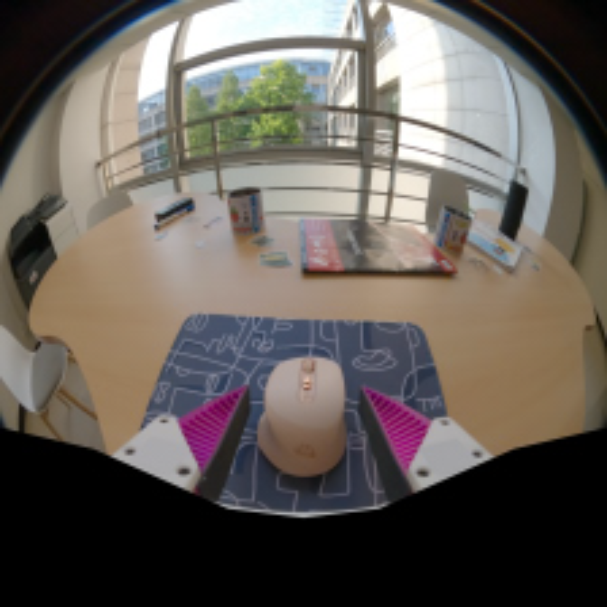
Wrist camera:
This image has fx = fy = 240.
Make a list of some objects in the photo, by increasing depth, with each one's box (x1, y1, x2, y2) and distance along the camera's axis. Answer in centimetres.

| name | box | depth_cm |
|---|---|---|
| beige computer mouse | [257, 358, 347, 477] | 14.4 |
| dark blue mouse pad | [141, 314, 447, 515] | 24.2 |
| red and black magazine | [301, 219, 458, 274] | 41.3 |
| white chair | [425, 168, 469, 233] | 114.0 |

